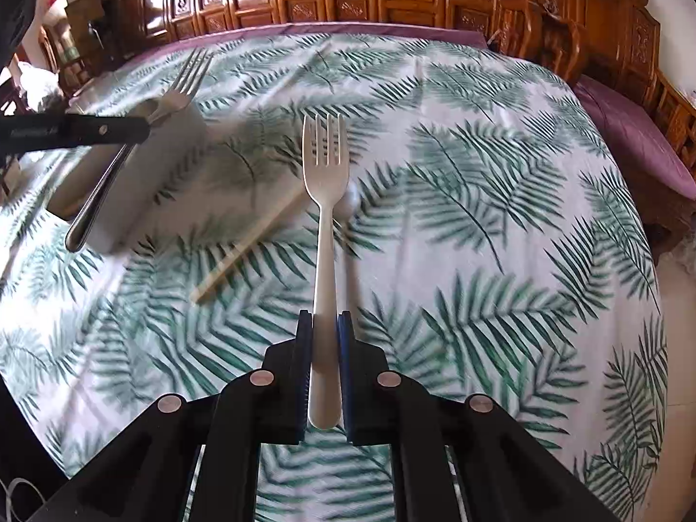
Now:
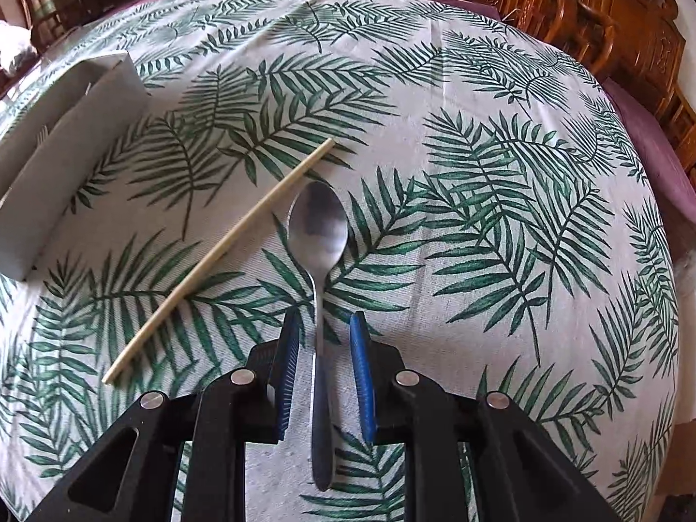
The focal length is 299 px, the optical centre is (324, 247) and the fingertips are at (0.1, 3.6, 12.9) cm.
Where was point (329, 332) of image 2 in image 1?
[349, 250]
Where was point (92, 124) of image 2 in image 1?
[170, 143]
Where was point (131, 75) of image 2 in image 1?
[197, 111]
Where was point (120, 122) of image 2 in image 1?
[189, 144]
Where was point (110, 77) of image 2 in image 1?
[183, 111]
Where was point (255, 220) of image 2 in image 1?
[301, 196]
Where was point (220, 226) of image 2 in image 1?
[278, 201]
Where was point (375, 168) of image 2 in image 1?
[374, 163]
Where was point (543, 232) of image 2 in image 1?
[497, 192]
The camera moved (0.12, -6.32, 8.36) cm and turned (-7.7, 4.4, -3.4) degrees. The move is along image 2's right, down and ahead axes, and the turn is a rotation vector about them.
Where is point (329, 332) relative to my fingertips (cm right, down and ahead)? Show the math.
Same point in image 1: (349, 250)
Lens distortion: small
Without the rotation = (349, 250) rotated by (7.7, -4.4, 3.4) degrees = (327, 210)
Parallax in y = 210 - 332 = -122 px
Pixels from centre = 210 - 247 = -37 px
Depth = (focal length · move down - pixels from centre · move ahead) / parallax = (299 · (-6.32) - (-37) · 8.36) / (-122) = (-1889.68 - (-309.32)) / (-122) = -1580.36 / (-122) = 13.0 cm
Right of the camera = (x - centre x) · depth / focal length = (329 - 324) · 13.0 / 299 = 0.2 cm
Down from the camera = (y - centre y) · depth / focal length = (332 - 247) · 13.0 / 299 = 3.7 cm
Offset = (right, down, depth) - fingertips = (0.2, 3.7, 13.0) - (0.1, 3.6, 12.9) = (0.1, 0.1, 0.1) cm
Between the fingers? yes
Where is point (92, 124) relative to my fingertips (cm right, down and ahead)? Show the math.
Same point in image 1: (170, 143)
Lens distortion: too large to triangulate
Depth ≈ 16.2 cm
Right of the camera ≈ -17.8 cm
Down from the camera ≈ -9.5 cm
Offset = (right, down, depth) - fingertips = (-17.8, -9.5, 16.2) - (0.1, 3.6, 12.9) = (-17.9, -13.1, 3.3) cm
Between the fingers? no
